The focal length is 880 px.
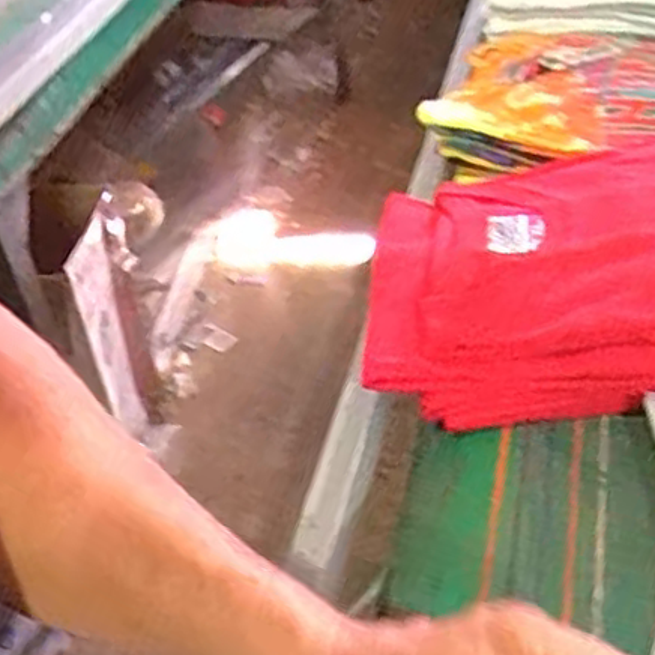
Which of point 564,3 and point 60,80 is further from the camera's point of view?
point 60,80

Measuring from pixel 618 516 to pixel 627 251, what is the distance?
181 millimetres

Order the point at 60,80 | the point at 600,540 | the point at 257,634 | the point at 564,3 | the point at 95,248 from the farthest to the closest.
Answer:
the point at 95,248
the point at 60,80
the point at 564,3
the point at 600,540
the point at 257,634

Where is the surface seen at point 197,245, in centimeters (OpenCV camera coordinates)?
(-33.3, -20.6, 227.6)

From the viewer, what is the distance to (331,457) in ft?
2.023

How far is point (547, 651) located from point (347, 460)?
0.291 m

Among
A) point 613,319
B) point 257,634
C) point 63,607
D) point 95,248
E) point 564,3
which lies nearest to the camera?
point 257,634

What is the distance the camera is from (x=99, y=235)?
1.533 meters

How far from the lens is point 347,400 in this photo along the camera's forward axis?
621 mm

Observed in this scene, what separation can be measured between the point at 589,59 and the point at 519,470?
453mm

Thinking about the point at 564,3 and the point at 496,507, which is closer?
the point at 496,507

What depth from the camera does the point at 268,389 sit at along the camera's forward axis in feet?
6.244

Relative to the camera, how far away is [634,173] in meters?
0.659

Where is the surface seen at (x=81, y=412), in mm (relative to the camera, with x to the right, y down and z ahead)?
(-107, 37, 381)

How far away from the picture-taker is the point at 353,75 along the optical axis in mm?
2680

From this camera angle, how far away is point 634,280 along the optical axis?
0.581m

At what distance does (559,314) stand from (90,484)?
0.348m

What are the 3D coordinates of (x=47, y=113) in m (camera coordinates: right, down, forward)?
(-0.373, -0.283, 1.196)

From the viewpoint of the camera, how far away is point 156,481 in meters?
0.381

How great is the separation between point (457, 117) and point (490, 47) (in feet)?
0.608

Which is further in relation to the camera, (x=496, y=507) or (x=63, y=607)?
(x=496, y=507)

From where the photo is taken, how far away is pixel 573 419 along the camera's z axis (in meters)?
0.585

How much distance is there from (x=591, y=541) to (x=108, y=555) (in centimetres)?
30.2
